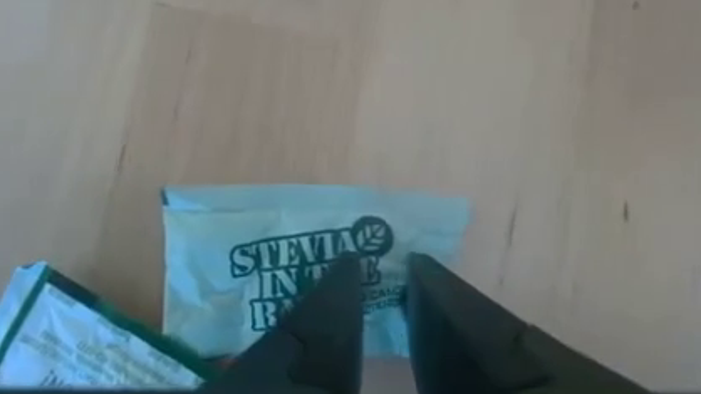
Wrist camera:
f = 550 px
Straight-line distance, the pale green stevia packet located at 306,275 to the spot at pixel 562,217?
[a] 3.1 centimetres [b] 1.9 centimetres [c] 5.1 centimetres
Answer: c
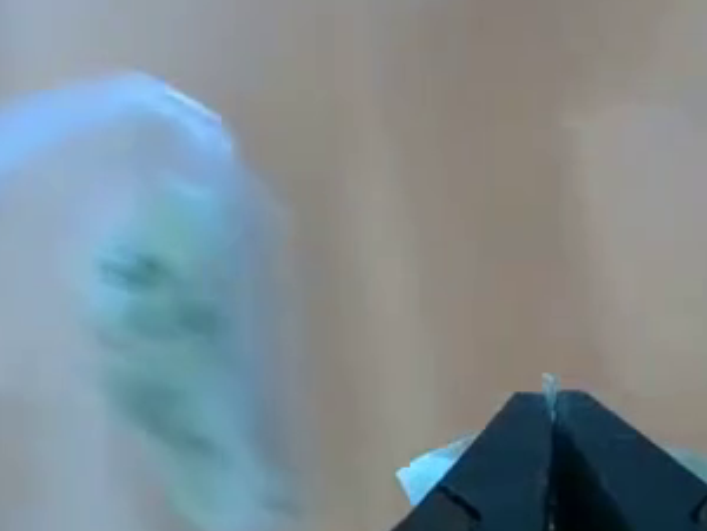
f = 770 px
Straight-line distance, the spot at pixel 529,357 to the spot at pixel 352,230?
[a] 4.0 centimetres [b] 6.6 centimetres
Answer: b
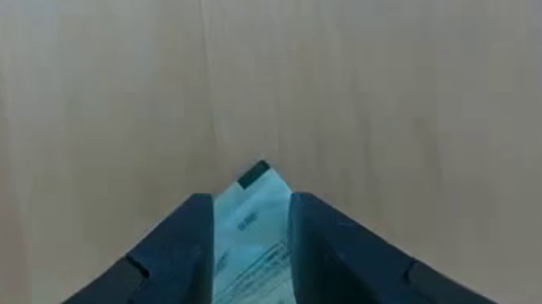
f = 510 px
Straight-line distance, the spot at pixel 423,89 to the spot at pixel 186,171?
[a] 3.1 centimetres [b] 11.7 centimetres [c] 6.0 centimetres [d] 1.6 centimetres
Answer: c
